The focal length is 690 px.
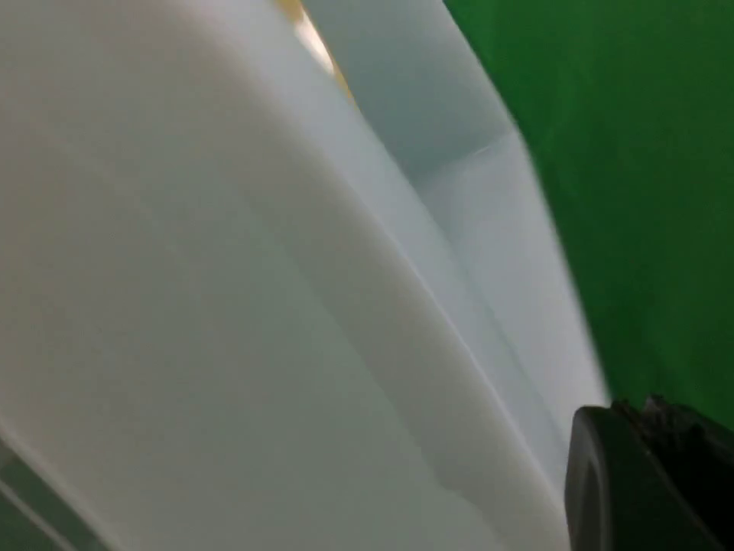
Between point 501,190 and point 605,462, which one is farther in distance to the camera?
point 501,190

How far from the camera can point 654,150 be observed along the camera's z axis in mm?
578

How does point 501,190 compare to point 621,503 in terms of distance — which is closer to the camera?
point 621,503

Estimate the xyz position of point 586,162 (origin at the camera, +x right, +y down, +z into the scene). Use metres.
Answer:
(0.202, -0.104, 0.638)

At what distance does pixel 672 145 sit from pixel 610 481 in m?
0.535

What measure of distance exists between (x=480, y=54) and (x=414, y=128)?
135 millimetres

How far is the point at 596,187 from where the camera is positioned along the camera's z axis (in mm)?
639

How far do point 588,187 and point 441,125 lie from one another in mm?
153

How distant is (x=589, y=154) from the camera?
0.632m

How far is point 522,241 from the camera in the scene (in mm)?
466

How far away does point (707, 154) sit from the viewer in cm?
54.1

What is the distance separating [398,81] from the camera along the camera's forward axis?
60.0 centimetres

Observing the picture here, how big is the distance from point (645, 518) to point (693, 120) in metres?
0.530

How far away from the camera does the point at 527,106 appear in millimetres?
672

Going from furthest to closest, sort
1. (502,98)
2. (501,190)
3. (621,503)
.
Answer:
1. (502,98)
2. (501,190)
3. (621,503)

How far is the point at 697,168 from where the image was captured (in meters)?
0.552

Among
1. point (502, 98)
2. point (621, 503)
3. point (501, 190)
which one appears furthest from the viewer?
point (502, 98)

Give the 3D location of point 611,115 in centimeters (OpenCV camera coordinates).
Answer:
(21.2, -13.8, 60.1)

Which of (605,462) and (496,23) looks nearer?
(605,462)

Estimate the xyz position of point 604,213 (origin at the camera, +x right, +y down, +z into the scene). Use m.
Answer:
(0.220, -0.058, 0.640)

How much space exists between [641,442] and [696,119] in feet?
1.677

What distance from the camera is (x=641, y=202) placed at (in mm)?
605

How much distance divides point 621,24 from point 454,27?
0.135m
